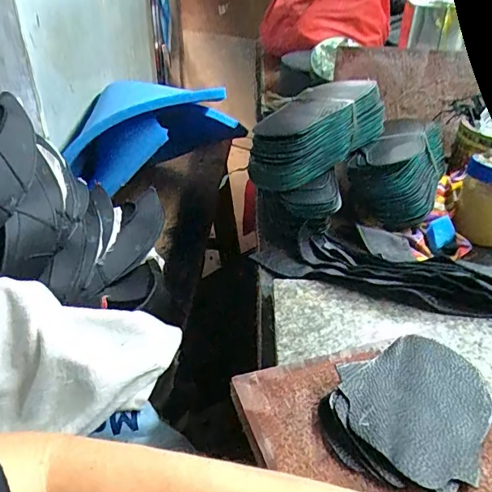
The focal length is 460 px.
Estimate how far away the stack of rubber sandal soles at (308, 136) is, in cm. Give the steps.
Edges: (249, 176), (379, 90)
Real size: about 21.1 cm
Size in pixels = sqrt((379 - 249)^2 + (176 - 90)^2) = 156 px
Depth = focal length * real size / size in pixels = 460 * 21.1 / 156 = 62.2 cm
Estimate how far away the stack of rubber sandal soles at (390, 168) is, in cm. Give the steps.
Edges: (395, 119), (395, 230)
Real size: about 15.3 cm
Size in pixels = 230 - 119 = 111 px
Depth = focal length * real size / size in pixels = 460 * 15.3 / 111 = 63.4 cm
